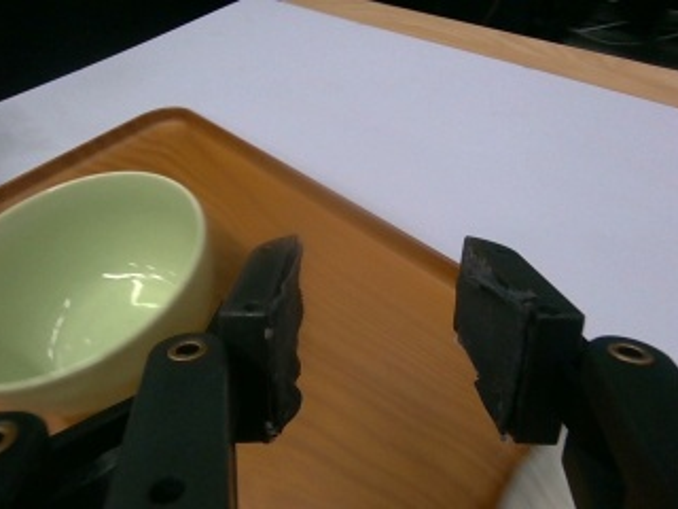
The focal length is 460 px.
Is the green bowl at pixel (60,287) set back farther from the camera than point (435,111)? Answer yes or no.
no
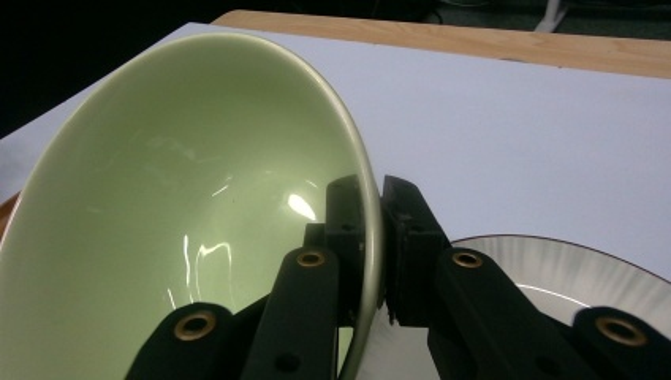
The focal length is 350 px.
Is the bowl at pixel (181,214) set back farther from the camera than point (548,124)? Answer yes or no.
no
